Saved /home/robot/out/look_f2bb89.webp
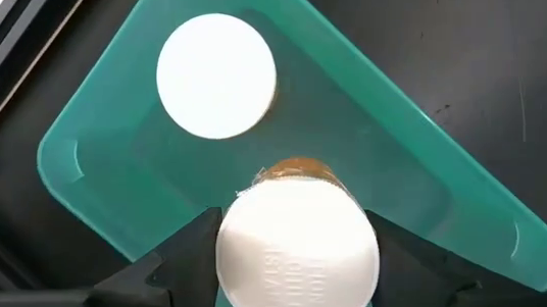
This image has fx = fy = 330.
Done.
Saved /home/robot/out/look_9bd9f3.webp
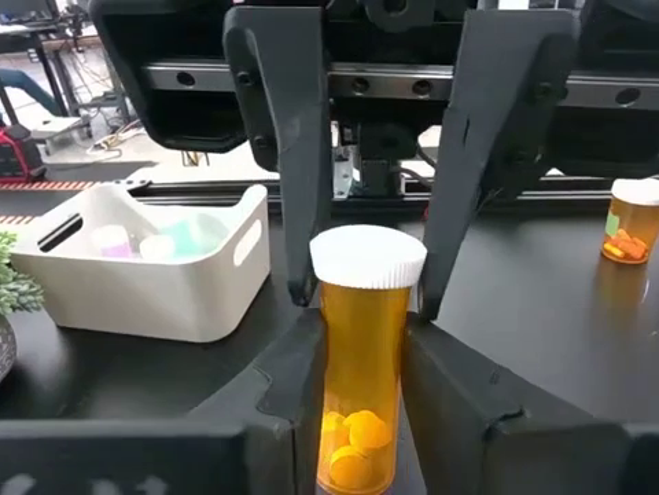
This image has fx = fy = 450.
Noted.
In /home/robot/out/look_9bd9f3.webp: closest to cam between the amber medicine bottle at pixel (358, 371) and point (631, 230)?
the amber medicine bottle at pixel (358, 371)
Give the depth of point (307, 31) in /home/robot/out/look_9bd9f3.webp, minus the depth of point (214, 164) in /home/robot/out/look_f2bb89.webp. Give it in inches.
-3.0 inches
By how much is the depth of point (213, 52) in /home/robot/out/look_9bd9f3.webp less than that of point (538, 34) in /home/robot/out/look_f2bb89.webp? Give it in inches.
0.9 inches
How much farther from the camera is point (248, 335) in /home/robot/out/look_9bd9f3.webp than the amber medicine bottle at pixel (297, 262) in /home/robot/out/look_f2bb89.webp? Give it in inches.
10.6 inches
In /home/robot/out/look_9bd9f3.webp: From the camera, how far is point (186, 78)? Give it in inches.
around 5.8 inches
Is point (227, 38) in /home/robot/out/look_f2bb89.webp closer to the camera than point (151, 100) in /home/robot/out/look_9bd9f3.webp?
yes
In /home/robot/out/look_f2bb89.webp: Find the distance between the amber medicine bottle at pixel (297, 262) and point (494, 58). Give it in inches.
around 6.2 inches
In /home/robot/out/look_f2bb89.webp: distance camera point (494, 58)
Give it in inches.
around 6.8 inches
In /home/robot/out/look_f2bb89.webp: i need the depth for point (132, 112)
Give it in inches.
around 7.1 inches
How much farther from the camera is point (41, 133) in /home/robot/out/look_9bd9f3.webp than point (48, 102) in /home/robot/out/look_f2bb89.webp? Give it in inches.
121.8 inches
